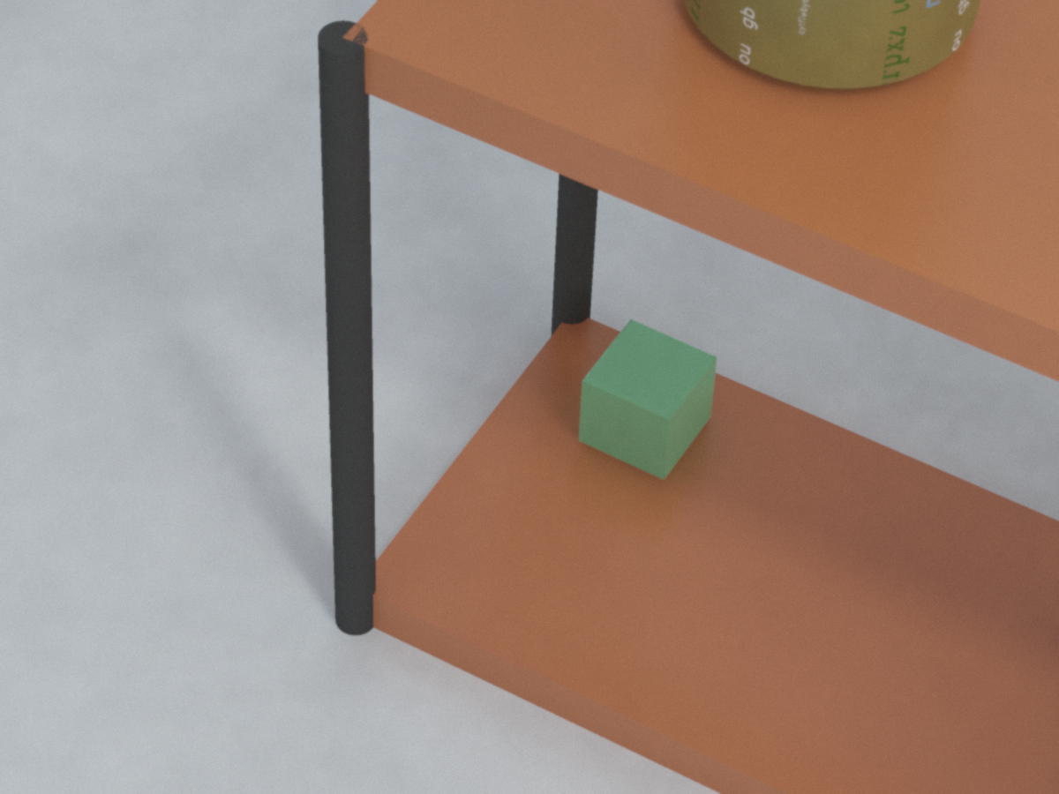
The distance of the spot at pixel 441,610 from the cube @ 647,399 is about 104 millimeters.
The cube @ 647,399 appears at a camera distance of 1098 millimeters.
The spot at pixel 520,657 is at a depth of 1065 millimeters.
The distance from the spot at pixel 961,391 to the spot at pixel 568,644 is 203 millimeters.
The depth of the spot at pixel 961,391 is 1176 millimeters.
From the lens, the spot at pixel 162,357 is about 1176 millimeters away.
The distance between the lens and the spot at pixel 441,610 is 1078 millimeters.
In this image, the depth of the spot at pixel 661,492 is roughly 1116 millimeters.
